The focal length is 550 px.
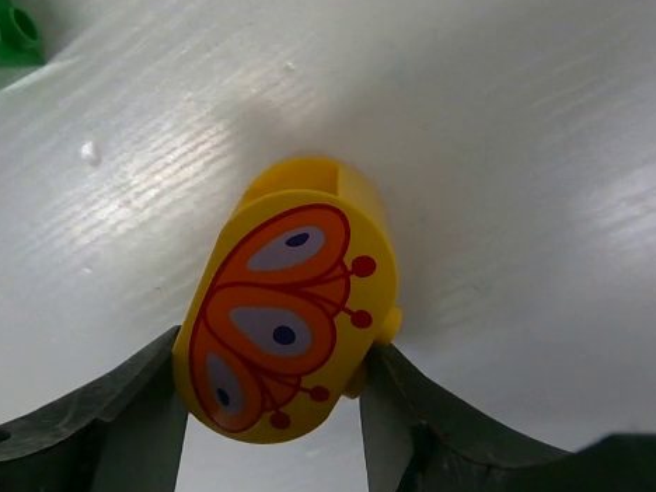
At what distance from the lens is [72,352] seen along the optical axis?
0.526ft

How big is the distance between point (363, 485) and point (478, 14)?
0.136m

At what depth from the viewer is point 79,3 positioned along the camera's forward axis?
0.426 feet

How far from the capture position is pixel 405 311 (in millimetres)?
151

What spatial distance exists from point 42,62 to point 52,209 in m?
0.038

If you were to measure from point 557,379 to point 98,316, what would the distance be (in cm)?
13.2

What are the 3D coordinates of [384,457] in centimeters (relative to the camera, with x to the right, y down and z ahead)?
(1.0, 3.8, 9.7)

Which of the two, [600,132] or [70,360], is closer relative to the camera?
[600,132]

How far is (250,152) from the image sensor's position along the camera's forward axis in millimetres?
139

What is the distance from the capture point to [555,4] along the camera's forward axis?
126 mm

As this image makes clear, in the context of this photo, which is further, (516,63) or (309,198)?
(516,63)

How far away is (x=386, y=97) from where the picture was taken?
13.4 centimetres

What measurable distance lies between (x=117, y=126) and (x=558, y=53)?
4.23 inches

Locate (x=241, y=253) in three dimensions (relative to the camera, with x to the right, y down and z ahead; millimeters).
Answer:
(-17, 1, 110)

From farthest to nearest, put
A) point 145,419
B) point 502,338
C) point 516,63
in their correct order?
point 502,338 > point 516,63 > point 145,419

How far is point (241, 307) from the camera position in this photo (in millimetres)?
114

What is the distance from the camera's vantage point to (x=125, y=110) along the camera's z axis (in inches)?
5.41

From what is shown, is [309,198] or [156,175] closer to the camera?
[309,198]

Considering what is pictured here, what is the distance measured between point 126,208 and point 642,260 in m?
0.135

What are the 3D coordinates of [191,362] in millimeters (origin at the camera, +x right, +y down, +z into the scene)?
(-30, 26, 118)

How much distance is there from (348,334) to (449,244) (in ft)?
0.143

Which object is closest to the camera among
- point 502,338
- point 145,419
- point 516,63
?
point 145,419

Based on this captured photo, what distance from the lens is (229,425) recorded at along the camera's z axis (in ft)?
0.404
